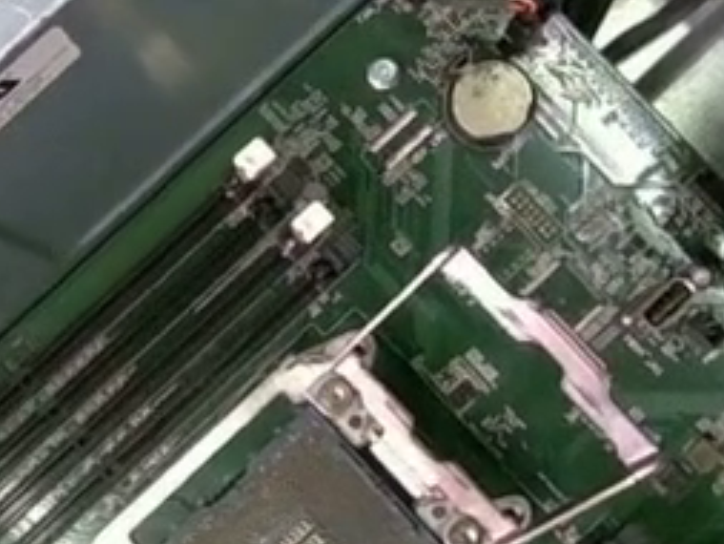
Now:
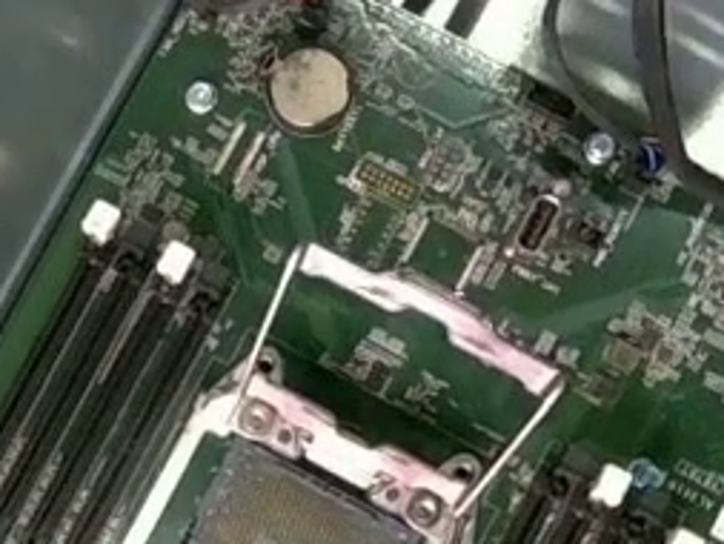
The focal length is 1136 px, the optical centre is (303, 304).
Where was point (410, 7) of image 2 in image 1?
[607, 55]
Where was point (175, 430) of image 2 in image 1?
[253, 381]
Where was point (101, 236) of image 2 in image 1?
[249, 173]
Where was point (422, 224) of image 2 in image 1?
[551, 266]
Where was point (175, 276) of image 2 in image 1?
[307, 235]
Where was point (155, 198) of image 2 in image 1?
[307, 155]
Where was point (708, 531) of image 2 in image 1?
out of view
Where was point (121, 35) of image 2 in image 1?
out of view
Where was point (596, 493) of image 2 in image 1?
out of view
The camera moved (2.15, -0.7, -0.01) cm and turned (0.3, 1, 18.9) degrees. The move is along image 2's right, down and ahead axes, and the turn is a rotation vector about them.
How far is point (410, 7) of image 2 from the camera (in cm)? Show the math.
Same point in image 1: (607, 55)
Lens distortion: small
With the camera's turn undone = (607, 55) rotated by (-0.3, -1, -18.9) degrees = (490, -19)
Shift in x = 490 - 410 = 80 px
Pixels from centre = 490 - 303 = 187 px
Depth = (focal length × move right - pixels from centre × move ahead) / shift = (1136 × 2.15 - 187 × (-0.01)) / 80 = (2442.4 - (-1.87)) / 80 = 2444.27 / 80 = 30.6 cm
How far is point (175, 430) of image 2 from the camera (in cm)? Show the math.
Same point in image 1: (253, 381)
Lens distortion: small
With the camera's turn undone = (253, 381) rotated by (-0.3, -1, -18.9) degrees = (262, 402)
Shift in x = 262 - 175 = 87 px
Pixels from centre = 262 - 303 = -41 px
Depth = (focal length × move right - pixels from centre × move ahead) / shift = (1136 × 2.15 - (-41) × (-0.01)) / 87 = (2442.4 - 0.41) / 87 = 2441.99 / 87 = 28.1 cm
